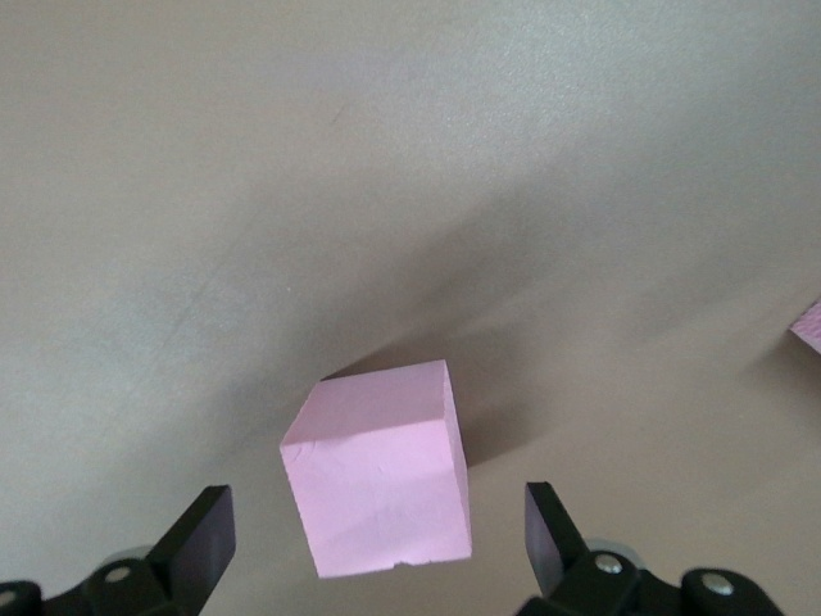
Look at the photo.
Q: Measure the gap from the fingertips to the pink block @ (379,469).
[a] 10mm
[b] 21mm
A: a
